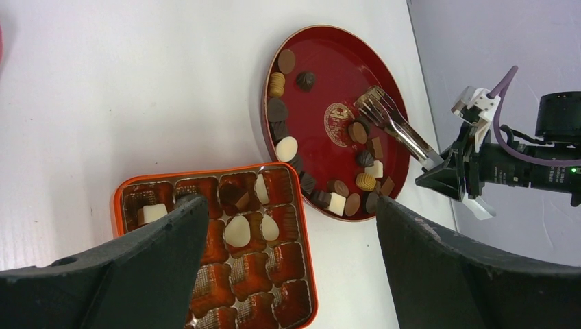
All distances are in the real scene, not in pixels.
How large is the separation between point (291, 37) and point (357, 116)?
165 mm

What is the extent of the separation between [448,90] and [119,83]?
0.671m

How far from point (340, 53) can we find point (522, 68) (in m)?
0.381

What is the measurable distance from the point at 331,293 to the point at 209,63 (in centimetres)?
34.6

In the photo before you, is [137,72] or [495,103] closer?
[137,72]

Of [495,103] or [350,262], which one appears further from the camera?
[350,262]

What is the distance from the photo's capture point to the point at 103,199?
27.8cm

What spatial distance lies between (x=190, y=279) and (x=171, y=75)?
0.902 ft

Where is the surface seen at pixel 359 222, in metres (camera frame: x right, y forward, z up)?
(0.102, 0.469, -0.090)

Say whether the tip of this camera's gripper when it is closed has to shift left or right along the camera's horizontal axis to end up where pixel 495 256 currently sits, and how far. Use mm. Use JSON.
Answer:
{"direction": "right", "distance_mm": 53}

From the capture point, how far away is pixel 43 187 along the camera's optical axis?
25.4 centimetres

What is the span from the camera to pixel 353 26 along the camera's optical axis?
0.529 m

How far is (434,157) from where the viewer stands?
469 millimetres

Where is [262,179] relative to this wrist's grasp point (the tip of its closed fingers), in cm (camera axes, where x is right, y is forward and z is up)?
(-3.5, 18.6, 0.3)

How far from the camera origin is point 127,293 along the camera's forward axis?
7.5 cm

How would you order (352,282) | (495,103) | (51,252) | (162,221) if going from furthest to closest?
(352,282), (495,103), (51,252), (162,221)

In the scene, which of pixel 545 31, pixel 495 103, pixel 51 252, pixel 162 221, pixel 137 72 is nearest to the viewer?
pixel 162 221

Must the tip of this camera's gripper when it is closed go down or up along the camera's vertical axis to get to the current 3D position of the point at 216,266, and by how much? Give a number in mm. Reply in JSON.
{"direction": "down", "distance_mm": 83}

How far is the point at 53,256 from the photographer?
9.90 inches

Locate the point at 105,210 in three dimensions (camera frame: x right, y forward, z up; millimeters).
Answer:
(-179, 277, -43)

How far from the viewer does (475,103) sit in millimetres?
365

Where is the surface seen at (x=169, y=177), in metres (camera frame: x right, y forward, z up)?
(-0.111, 0.262, -0.010)

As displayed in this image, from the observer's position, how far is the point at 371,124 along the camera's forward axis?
0.502m

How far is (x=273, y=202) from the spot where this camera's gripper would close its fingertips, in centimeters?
19.5

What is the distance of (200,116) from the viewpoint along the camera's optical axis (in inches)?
13.53

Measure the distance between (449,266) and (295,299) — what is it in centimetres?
28.8

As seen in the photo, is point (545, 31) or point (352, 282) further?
point (545, 31)
